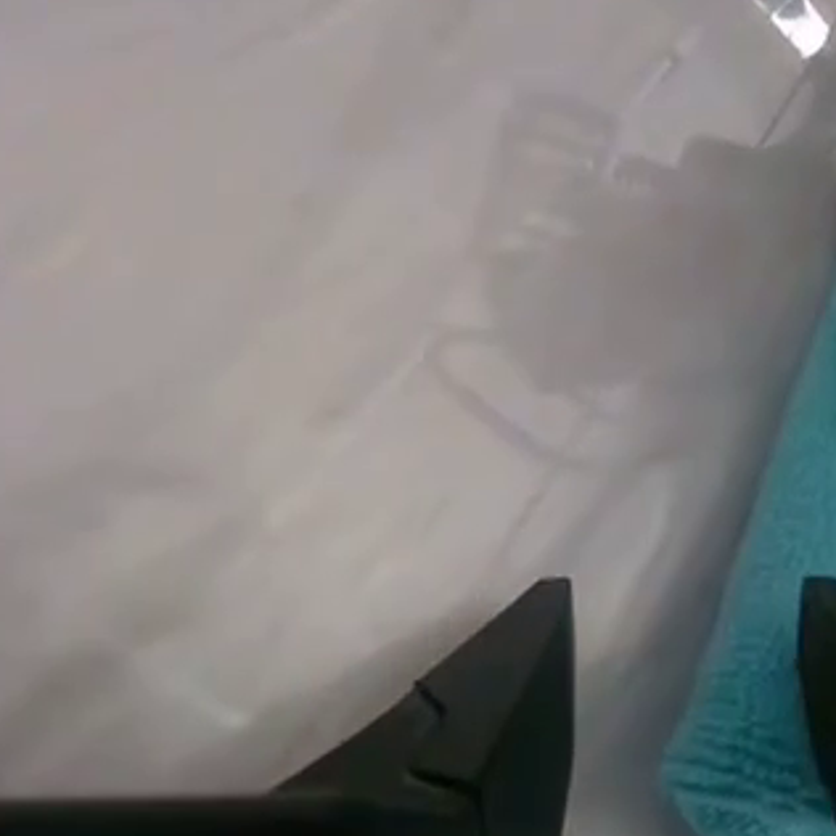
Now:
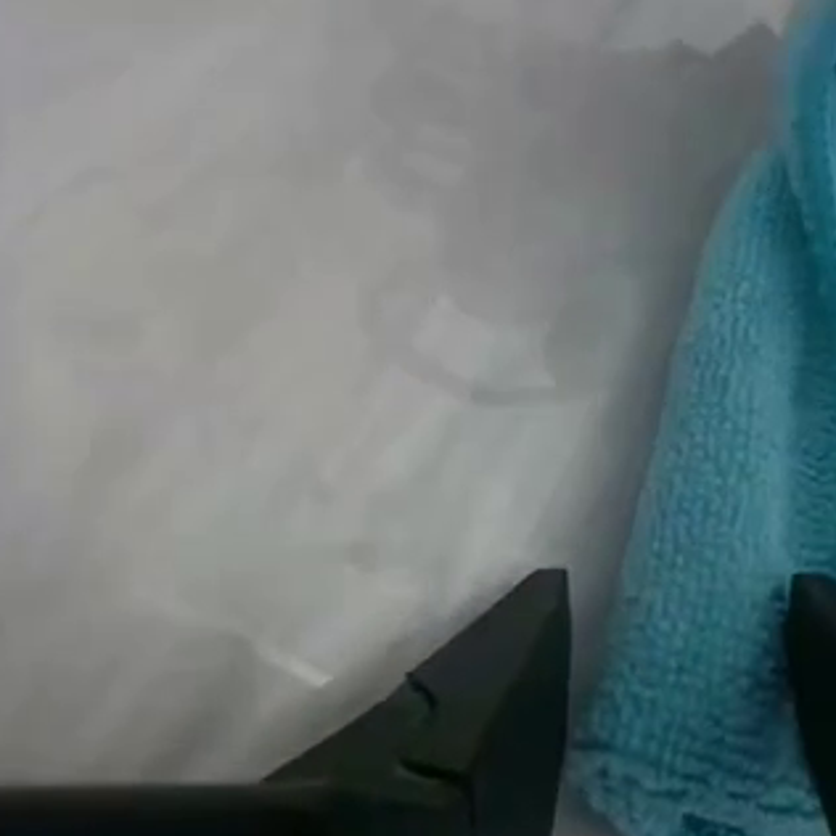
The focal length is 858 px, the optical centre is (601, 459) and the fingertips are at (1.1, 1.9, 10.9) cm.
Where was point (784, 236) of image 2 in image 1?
out of view
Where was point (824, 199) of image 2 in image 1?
out of view
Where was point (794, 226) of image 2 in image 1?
out of view
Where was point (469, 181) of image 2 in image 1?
[572, 291]
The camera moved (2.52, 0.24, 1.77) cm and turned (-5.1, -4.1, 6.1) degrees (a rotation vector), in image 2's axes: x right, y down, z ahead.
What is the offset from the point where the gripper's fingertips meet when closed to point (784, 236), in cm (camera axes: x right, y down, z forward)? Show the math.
In image 1: out of view, so can't triangulate
Depth ≈ 13.0 cm
Right of the camera = (x - centre x) · depth / focal length = (784 - 601) · 13.0 / 858 = 2.8 cm
Down from the camera = (y - centre y) · depth / focal length = (236 - 459) · 13.0 / 858 = -3.4 cm
From the fingertips = (right, down, depth) - fingertips = (2.8, -3.4, 13.0) - (1.1, 1.9, 10.9) = (1.7, -5.3, 2.1) cm
Between the fingers? no
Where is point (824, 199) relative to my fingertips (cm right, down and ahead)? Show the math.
In image 1: out of view, so can't triangulate
Depth ≈ 13.2 cm
Right of the camera = (x - centre x) · depth / focal length = (824 - 601) · 13.2 / 858 = 3.4 cm
Down from the camera = (y - centre y) · depth / focal length = (199 - 459) · 13.2 / 858 = -4.0 cm
From the fingertips = (right, down, depth) - fingertips = (3.4, -4.0, 13.2) - (1.1, 1.9, 10.9) = (2.3, -5.9, 2.3) cm
Between the fingers? no
